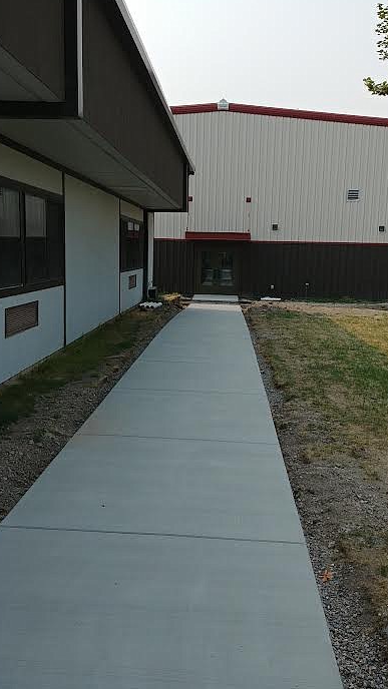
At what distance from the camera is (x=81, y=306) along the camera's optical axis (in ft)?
36.8

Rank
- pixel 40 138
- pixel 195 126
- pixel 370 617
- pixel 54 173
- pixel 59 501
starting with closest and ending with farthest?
1. pixel 370 617
2. pixel 59 501
3. pixel 40 138
4. pixel 54 173
5. pixel 195 126

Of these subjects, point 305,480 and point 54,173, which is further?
point 54,173

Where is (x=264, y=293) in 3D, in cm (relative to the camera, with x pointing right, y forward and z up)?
(268, 2378, 193)

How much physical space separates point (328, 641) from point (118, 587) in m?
1.09

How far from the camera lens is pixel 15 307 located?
763 centimetres

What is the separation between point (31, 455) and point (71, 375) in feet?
10.1

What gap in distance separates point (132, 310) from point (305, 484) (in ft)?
41.0

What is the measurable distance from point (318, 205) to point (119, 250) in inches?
439

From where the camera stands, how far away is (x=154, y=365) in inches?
364

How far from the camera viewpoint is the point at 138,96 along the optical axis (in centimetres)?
880

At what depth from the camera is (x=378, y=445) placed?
5.79 meters

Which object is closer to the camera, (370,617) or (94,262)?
(370,617)

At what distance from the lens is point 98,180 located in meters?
11.3

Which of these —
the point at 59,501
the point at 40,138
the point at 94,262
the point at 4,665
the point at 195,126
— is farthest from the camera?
the point at 195,126

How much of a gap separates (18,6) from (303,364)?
671 cm

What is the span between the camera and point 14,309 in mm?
7606

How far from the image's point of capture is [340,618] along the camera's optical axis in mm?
3134

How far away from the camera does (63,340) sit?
10036 mm

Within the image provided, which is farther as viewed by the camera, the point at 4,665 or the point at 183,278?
the point at 183,278

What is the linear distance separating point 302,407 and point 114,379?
2.66 meters

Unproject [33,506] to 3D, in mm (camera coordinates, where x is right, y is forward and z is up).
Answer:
(-1079, 4204, -1089)

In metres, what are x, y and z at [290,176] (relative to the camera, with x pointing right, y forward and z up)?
(3.59, 23.20, 6.26)
